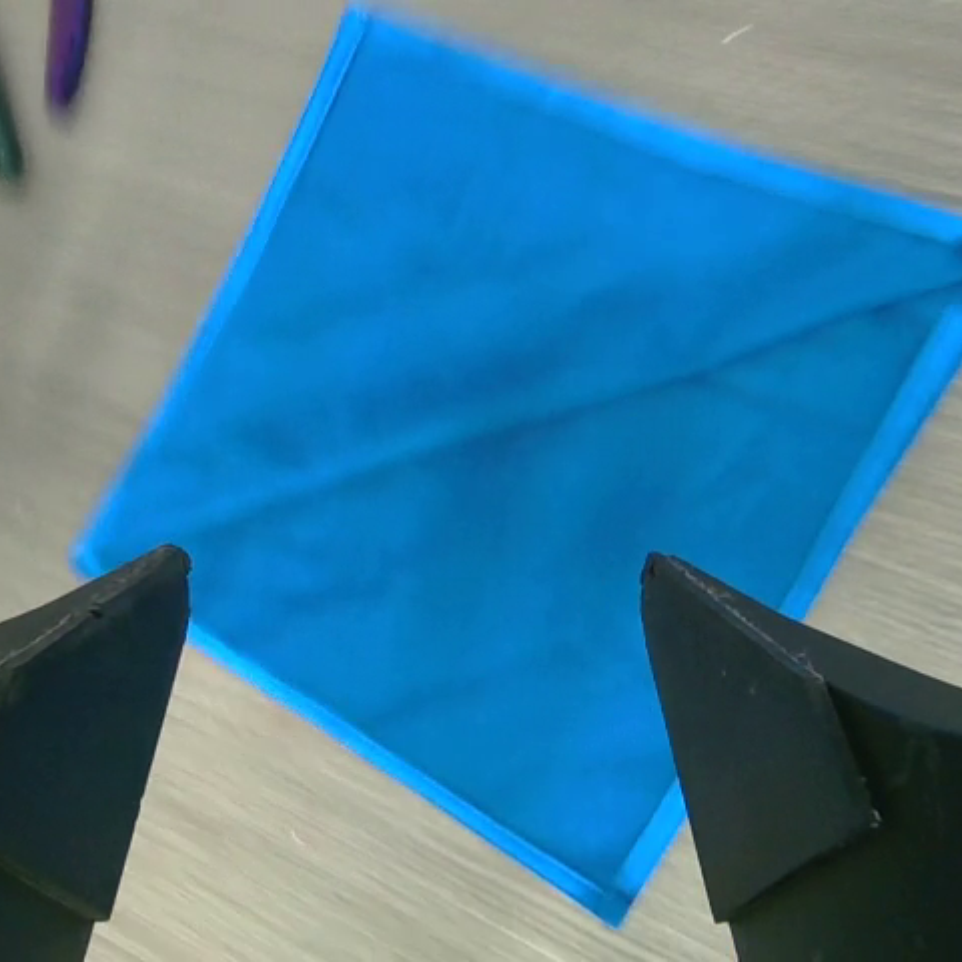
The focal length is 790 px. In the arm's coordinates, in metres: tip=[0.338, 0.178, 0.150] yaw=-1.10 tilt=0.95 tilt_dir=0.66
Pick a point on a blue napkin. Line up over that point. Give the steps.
Blue napkin: pixel (534, 335)
Spot straight below the gripper: (510, 552)
Error right in the picture ≈ 0.009 m
Error up in the picture ≈ 0.076 m
Picture right, in the arm's axes = (cos(yaw), sin(yaw)) = (cos(-1.10), sin(-1.10)) = (0.454, -0.891)
Picture up, in the arm's axes = (-sin(yaw), cos(yaw)) = (0.891, 0.454)
Move = error right * picture right + error up * picture up = 0.009 * (0.454, -0.891) + 0.076 * (0.891, 0.454) = (0.072, 0.026) m
New position = tip + move = (0.338, 0.178) + (0.072, 0.026) = (0.410, 0.204) m
Length of the move = sqrt(0.072^2 + 0.026^2) = 0.077 m
Lined up before the move (within 0.02 m)? 0.077 >= 0.02, so no
